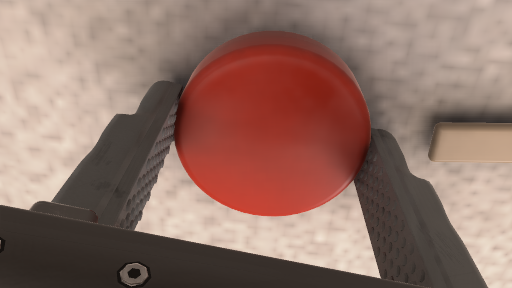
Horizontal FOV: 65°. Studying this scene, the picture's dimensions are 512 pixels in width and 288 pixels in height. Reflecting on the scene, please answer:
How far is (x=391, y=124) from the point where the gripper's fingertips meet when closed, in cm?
4.7

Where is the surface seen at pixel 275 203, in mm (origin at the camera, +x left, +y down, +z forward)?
(-7, 23, 154)

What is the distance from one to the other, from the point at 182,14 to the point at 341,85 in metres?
0.06

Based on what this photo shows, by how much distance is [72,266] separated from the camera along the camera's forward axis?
0.06 m

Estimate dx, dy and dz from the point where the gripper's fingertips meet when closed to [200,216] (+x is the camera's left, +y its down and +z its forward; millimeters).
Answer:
(31, 39, 34)

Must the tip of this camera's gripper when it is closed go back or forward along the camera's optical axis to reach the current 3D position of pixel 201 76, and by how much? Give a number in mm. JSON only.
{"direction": "back", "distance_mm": 23}

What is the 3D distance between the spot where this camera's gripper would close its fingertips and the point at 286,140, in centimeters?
1.5

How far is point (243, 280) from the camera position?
0.06m

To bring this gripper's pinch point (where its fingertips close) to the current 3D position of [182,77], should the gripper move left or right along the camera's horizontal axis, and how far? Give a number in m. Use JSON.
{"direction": "left", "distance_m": 0.033}

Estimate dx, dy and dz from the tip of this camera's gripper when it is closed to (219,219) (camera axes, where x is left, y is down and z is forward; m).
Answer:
(0.023, 0.041, 0.034)

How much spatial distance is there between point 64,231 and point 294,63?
8.5 cm

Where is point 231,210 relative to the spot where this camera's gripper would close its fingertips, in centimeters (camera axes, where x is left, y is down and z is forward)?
(1.7, 3.6, 3.1)

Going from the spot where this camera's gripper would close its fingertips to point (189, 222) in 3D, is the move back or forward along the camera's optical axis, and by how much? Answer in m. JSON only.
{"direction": "forward", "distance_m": 0.036}

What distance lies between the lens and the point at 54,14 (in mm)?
140

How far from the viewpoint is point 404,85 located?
14.8 cm

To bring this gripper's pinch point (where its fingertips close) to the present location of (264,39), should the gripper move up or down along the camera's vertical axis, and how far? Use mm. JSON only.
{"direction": "up", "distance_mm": 28}

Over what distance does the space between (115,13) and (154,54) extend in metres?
0.02

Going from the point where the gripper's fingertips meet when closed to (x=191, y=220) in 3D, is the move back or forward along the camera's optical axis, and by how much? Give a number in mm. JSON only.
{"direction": "forward", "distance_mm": 35}

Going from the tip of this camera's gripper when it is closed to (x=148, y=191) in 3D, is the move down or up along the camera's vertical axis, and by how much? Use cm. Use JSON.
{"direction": "down", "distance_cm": 2.0}

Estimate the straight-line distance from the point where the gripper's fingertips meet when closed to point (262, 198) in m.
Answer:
0.03
